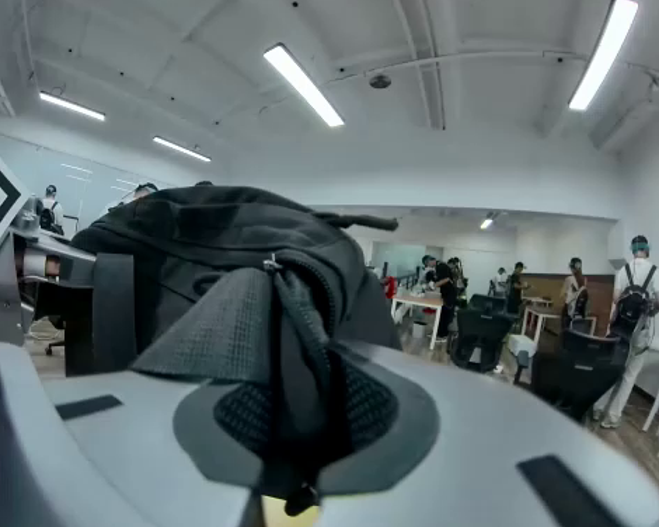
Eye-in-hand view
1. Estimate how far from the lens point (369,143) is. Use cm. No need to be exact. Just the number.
324
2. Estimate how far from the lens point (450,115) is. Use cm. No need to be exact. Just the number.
243
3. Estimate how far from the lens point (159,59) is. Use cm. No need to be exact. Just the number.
167
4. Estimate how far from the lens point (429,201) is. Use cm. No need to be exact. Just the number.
282
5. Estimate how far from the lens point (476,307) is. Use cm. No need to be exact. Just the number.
173
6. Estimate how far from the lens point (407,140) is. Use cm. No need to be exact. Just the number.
296
